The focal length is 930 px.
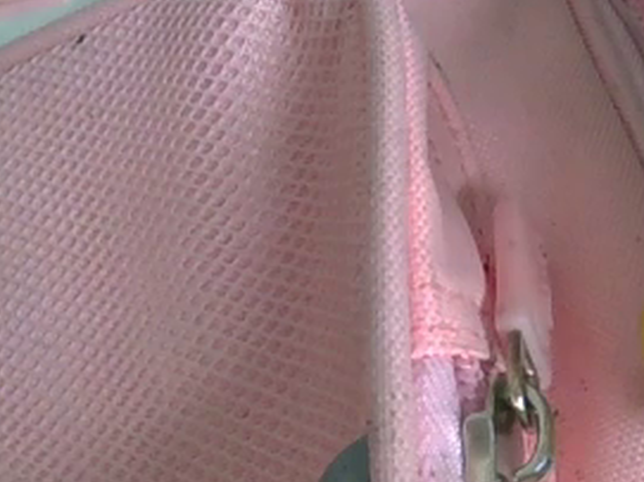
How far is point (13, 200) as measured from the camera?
0.152 metres

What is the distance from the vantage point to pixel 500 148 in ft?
0.489

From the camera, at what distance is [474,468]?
92 millimetres

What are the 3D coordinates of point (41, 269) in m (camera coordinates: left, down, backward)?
(0.044, 0.005, -0.148)

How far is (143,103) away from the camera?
14.6cm

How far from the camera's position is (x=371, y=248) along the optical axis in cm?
10.0

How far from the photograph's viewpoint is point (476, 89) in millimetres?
156

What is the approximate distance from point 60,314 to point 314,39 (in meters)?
0.057

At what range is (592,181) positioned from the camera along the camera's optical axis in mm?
144

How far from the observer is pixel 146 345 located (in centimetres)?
13.8

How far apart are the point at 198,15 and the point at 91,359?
0.178ft

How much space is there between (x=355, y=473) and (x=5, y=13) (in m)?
0.150

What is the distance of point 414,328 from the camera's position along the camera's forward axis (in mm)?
94

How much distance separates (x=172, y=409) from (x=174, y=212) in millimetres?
30

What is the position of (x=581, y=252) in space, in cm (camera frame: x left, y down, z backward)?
(-3.9, 0.2, -13.9)

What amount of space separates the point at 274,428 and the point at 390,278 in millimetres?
39

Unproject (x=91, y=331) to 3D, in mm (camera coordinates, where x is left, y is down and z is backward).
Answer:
(35, 14, -142)

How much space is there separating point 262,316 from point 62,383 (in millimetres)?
34
